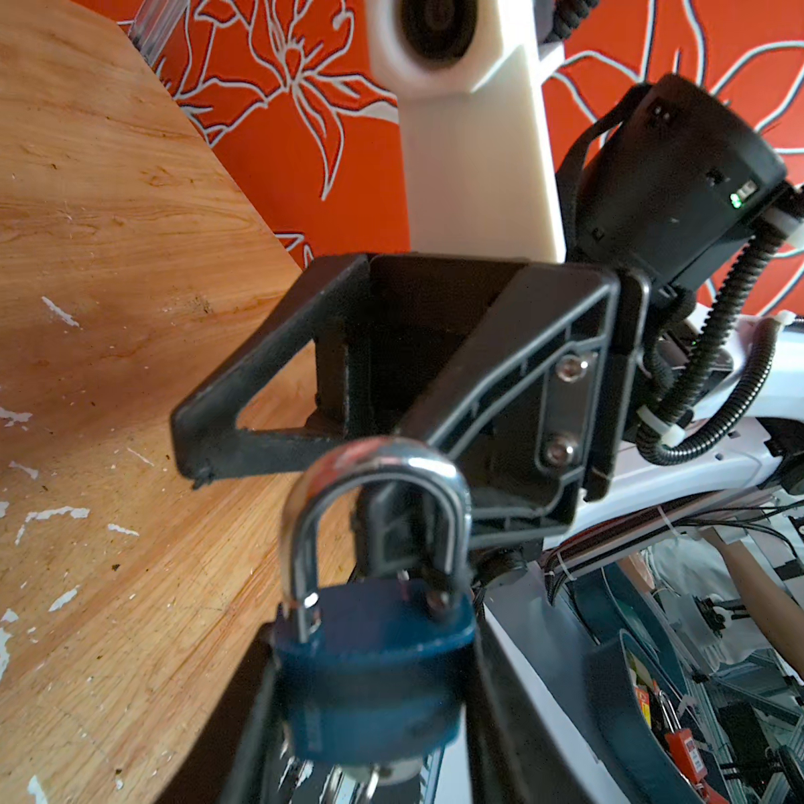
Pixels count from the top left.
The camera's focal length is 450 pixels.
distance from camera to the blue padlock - 7.9 centimetres
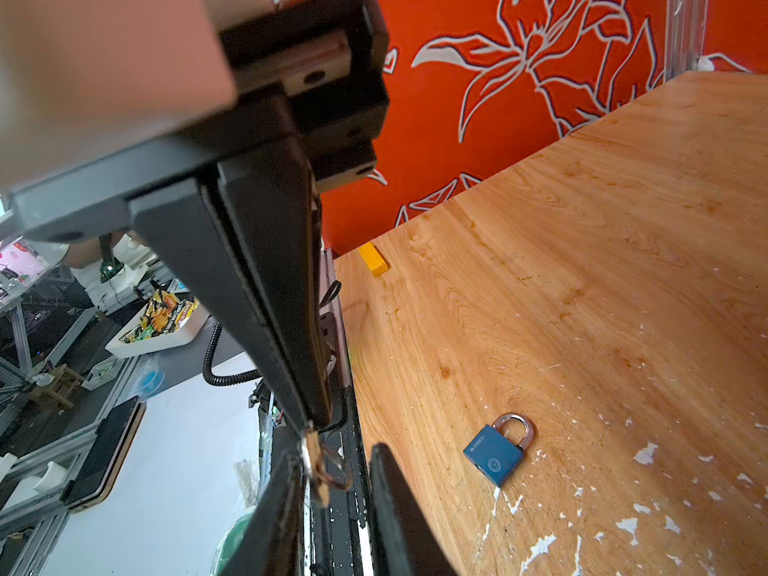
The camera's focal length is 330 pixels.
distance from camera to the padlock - 29.6 centimetres
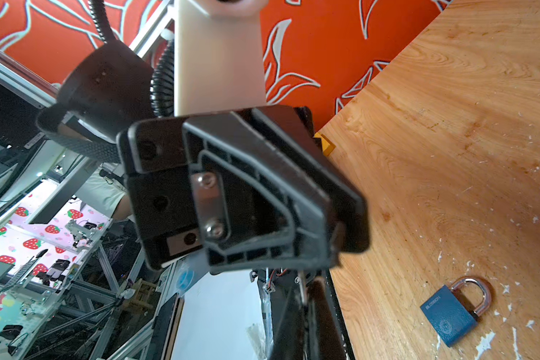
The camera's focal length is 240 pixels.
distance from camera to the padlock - 23.1 centimetres
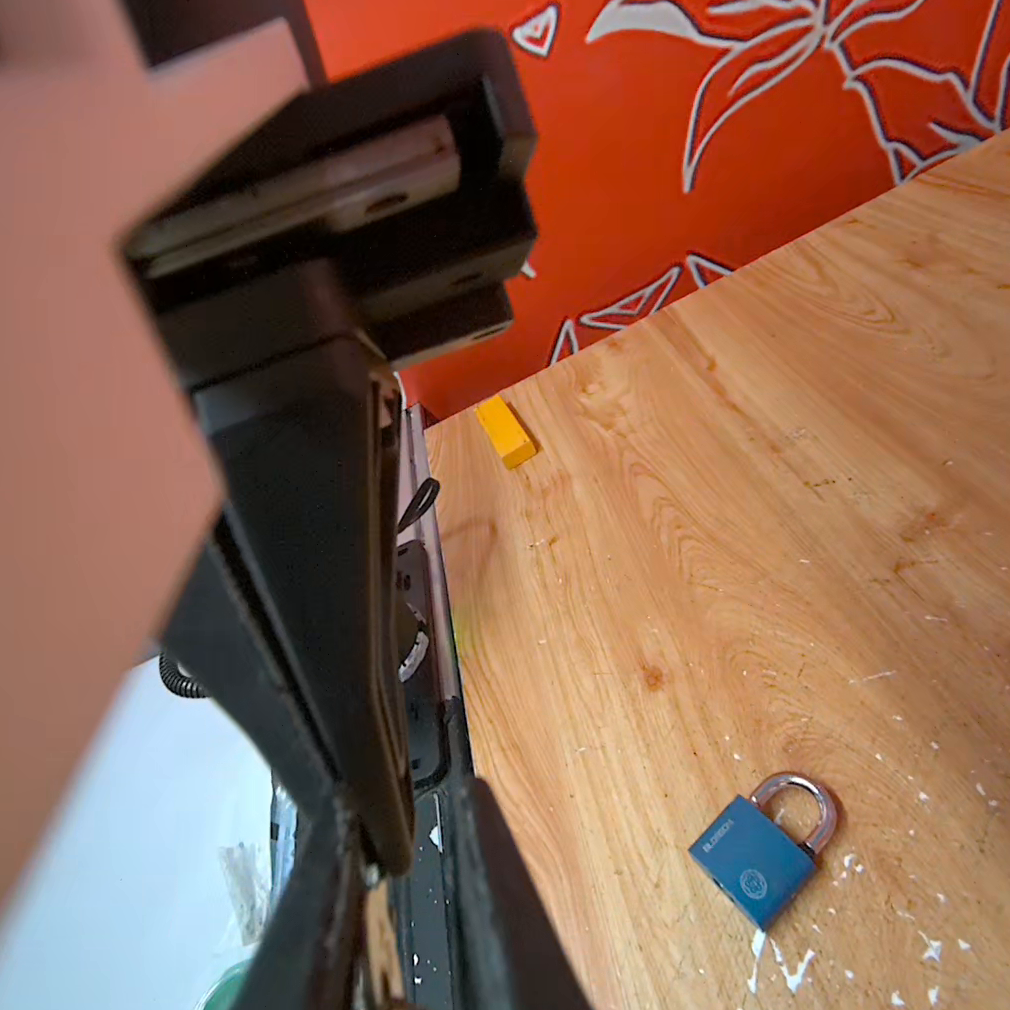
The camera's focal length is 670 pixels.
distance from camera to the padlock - 29.3 centimetres
